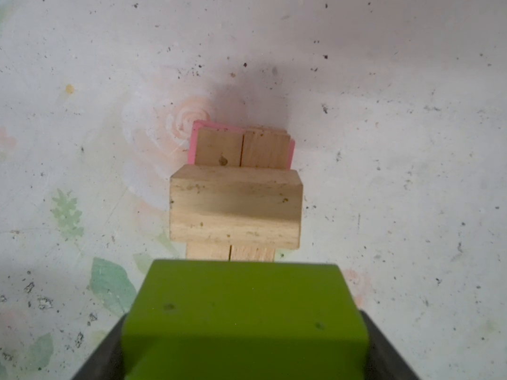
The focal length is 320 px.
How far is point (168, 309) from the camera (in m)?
0.08
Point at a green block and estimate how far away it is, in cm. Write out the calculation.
Location: (241, 338)
Edges: (121, 337), (368, 337)
Size in pixels = 368 - 121 = 247 px
Physical size ~ 6.1 cm
Distance from the camera = focal length * physical size / size in pixels = 320 * 6.1 / 247 = 7.9 cm
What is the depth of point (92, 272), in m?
0.23
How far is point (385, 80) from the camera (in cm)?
20.1
